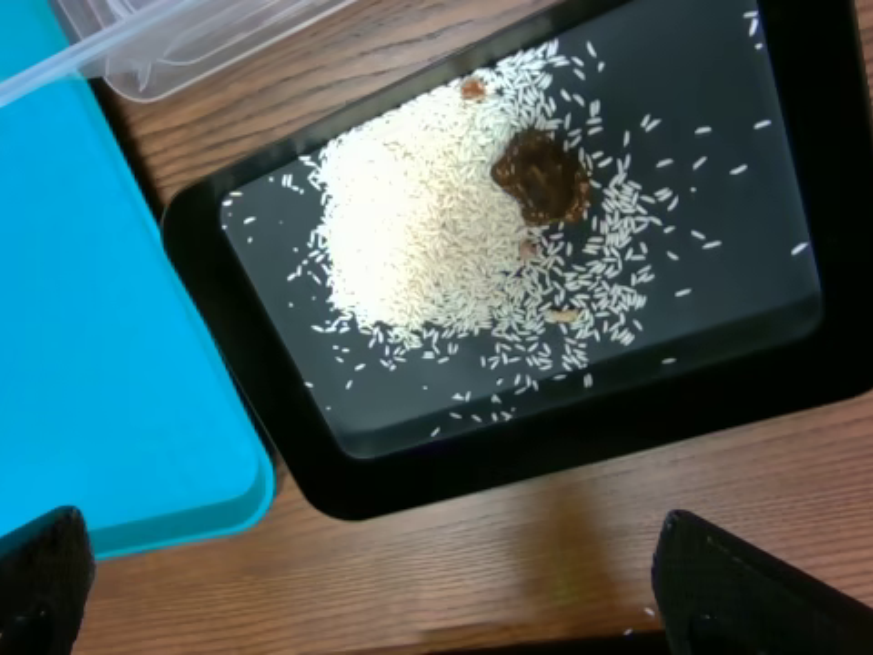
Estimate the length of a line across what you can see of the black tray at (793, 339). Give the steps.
Physical span ≈ 19.7 cm
Opposite edges: (486, 40), (594, 461)
Span in pixels = √((594 − 486)² + (461 − 40)²) = 435 px
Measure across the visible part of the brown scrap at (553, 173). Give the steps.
Physical span ≈ 2.8 cm
Opposite edges: (518, 200), (575, 157)
Span in pixels = √((575 − 518)² + (200 − 157)²) = 71 px
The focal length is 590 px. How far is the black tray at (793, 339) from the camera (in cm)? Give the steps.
Distance = focal length × physical span ÷ span in pixels = 590 × 19.7 ÷ 435 = 26.7 cm
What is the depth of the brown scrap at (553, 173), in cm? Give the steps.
Distance = focal length × physical span ÷ span in pixels = 590 × 2.8 ÷ 71 = 23.3 cm
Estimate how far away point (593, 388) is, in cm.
29.7
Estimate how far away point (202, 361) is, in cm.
33.2
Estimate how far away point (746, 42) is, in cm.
22.9
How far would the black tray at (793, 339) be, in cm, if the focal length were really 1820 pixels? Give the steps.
Distance = focal length × physical span ÷ span in pixels = 1820 × 19.7 ÷ 435 = 82.4 cm
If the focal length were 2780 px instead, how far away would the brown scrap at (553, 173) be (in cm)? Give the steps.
Distance = focal length × physical span ÷ span in pixels = 2780 × 2.8 ÷ 71 = 109.6 cm
